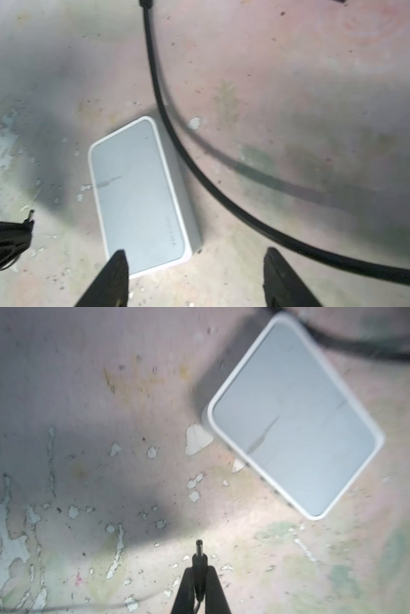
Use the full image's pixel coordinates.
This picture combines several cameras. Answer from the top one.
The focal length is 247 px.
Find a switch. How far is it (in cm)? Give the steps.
Position in the image: (143, 195)
Edge pixels: (96, 209), (184, 183)
Size in the image = √((184 - 96)² + (209 - 183)²) = 92 px
Real size ≈ 7.5 cm
Distance from the camera = focal length × real size / size in the image = 247 × 7.5 / 92 = 20.1 cm
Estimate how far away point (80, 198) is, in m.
0.238
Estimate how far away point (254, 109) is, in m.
0.188
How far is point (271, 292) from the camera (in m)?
0.083
